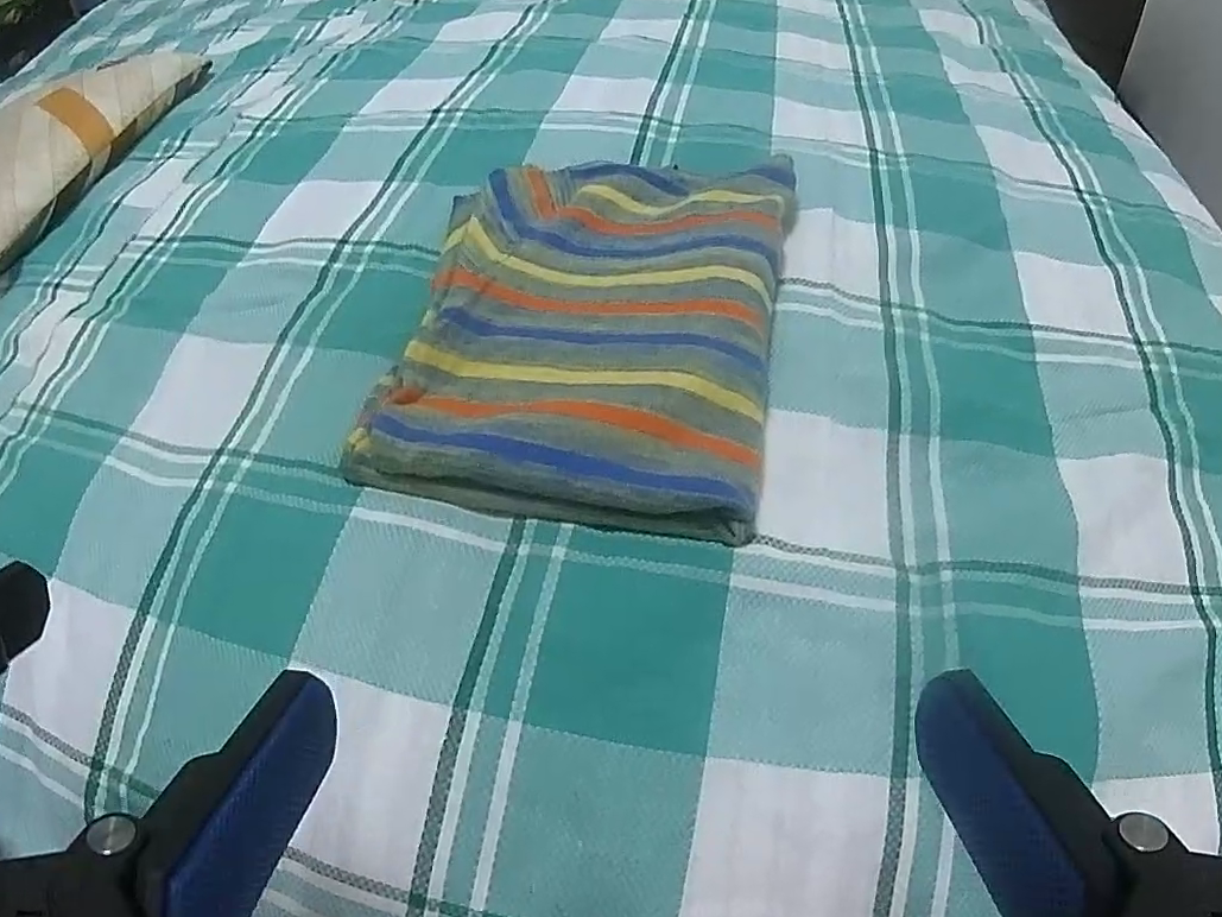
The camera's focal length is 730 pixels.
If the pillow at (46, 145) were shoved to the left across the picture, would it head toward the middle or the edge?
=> The edge
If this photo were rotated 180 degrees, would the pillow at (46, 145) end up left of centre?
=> No
